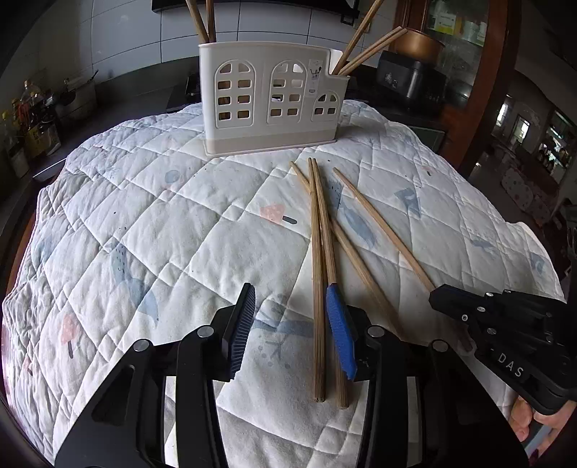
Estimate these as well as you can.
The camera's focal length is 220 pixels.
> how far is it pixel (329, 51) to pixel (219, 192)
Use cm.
21.4 centimeters.
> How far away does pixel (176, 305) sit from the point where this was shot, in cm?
13.2 centimeters.
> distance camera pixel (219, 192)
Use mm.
211 millimeters.
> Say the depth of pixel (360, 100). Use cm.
65.5 centimeters.
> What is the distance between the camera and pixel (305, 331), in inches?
5.2 inches.
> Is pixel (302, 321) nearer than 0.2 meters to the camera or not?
Yep.
